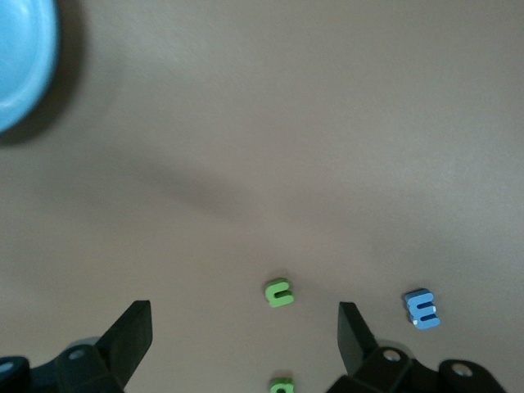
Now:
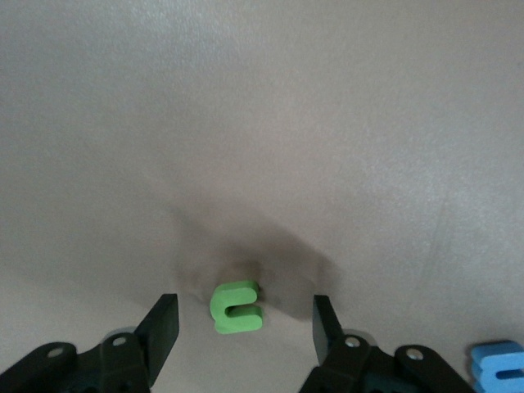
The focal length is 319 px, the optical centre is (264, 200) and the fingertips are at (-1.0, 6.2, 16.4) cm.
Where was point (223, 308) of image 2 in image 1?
[272, 294]
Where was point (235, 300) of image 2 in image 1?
[278, 289]
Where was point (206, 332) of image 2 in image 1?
[264, 307]
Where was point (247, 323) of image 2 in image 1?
[285, 299]
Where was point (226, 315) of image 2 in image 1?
[274, 297]
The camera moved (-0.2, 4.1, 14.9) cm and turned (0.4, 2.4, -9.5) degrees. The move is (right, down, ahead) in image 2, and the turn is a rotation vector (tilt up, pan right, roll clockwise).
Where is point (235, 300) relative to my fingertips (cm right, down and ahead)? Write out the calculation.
Same point in image 1: (278, 289)
Lens distortion: small, but there's too little parallax to triangulate reliably
Depth ~ 15.1 cm
Right of the camera = (x - centre x) * depth / focal length = (235 - 264) * 15.1 / 319 = -1.4 cm
Down from the camera = (y - centre y) * depth / focal length = (300 - 200) * 15.1 / 319 = 4.7 cm
From the fingertips = (right, down, depth) - fingertips = (-1.4, 4.7, 15.1) - (-1.0, 6.2, 16.4) = (-0.4, -1.5, -1.3) cm
Between the fingers? maybe
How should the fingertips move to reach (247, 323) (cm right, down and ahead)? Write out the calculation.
Same point in image 1: (285, 299)
Lens distortion: small, but there's too little parallax to triangulate reliably
Depth ~ 15.4 cm
Right of the camera = (x - centre x) * depth / focal length = (247 - 264) * 15.4 / 319 = -0.8 cm
Down from the camera = (y - centre y) * depth / focal length = (323 - 200) * 15.4 / 319 = 5.9 cm
From the fingertips = (right, down, depth) - fingertips = (-0.8, 5.9, 15.4) - (-1.0, 6.2, 16.4) = (0.2, -0.3, -1.0) cm
Between the fingers? yes
